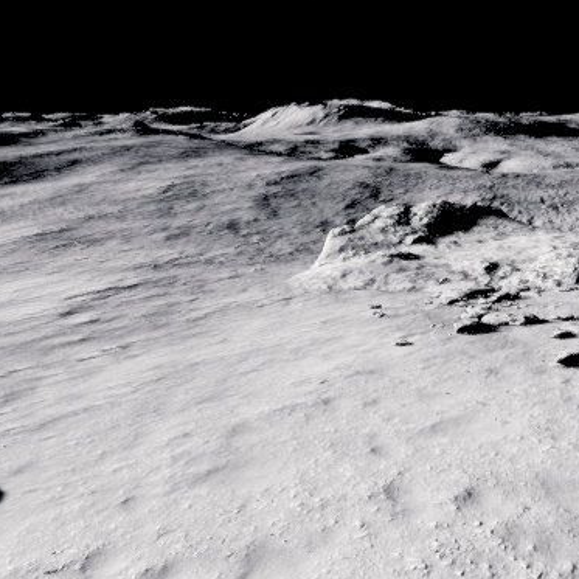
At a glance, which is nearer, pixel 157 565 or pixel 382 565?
pixel 382 565

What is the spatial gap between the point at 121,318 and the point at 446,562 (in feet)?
73.9

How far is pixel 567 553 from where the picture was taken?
573 centimetres

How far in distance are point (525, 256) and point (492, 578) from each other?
31100mm

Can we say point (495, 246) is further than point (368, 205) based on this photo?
No

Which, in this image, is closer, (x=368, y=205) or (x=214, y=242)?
(x=214, y=242)

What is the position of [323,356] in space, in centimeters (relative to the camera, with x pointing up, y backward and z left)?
(-200, -1578, -111)

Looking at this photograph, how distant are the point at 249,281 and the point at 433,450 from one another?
28217mm

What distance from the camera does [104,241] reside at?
2258 inches

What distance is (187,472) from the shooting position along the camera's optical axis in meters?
9.17

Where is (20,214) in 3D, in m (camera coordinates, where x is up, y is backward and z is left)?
(11.66, -76.65, 40.37)

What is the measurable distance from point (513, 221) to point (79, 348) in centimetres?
3988

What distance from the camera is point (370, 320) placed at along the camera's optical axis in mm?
20697

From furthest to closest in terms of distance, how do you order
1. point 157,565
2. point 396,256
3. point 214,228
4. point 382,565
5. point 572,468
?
point 214,228
point 396,256
point 572,468
point 157,565
point 382,565

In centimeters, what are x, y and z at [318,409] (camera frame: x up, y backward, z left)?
(-257, -1130, -69)

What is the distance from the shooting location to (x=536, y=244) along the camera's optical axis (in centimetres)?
3455

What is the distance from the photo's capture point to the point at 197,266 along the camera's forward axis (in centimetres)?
4360

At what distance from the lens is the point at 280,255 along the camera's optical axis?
48.6 metres

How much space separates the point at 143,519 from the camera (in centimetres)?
789

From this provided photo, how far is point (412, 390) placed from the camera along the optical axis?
1166 centimetres

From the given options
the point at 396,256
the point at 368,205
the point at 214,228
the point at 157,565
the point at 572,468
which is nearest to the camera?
the point at 157,565

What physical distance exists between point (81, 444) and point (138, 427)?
117 cm

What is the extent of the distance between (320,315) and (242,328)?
3748 mm
